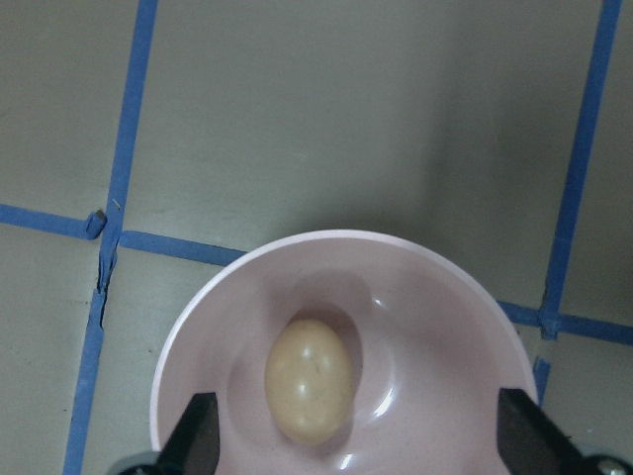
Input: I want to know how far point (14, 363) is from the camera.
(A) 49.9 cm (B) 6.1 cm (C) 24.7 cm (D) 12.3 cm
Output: (C) 24.7 cm
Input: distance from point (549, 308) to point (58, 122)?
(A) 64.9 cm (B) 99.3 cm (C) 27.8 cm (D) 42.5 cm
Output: (C) 27.8 cm
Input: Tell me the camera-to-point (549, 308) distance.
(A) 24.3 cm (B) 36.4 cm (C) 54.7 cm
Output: (A) 24.3 cm
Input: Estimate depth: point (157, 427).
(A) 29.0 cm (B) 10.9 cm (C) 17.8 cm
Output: (C) 17.8 cm
